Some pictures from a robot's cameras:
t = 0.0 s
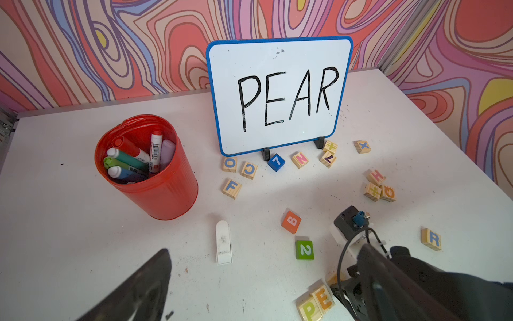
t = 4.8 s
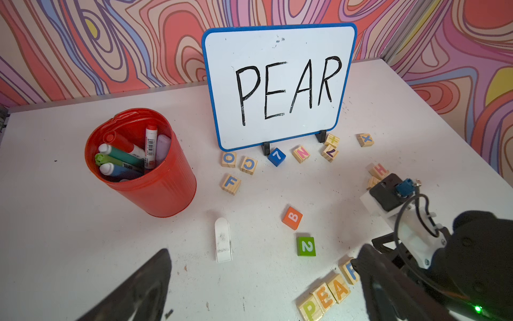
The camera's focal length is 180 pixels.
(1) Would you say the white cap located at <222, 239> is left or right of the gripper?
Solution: left
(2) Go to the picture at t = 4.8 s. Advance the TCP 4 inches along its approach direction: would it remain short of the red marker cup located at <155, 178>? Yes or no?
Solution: yes
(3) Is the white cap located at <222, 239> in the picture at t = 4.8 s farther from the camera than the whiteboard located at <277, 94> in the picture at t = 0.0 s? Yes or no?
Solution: no
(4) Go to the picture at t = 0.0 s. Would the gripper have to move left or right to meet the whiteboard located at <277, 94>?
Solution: right
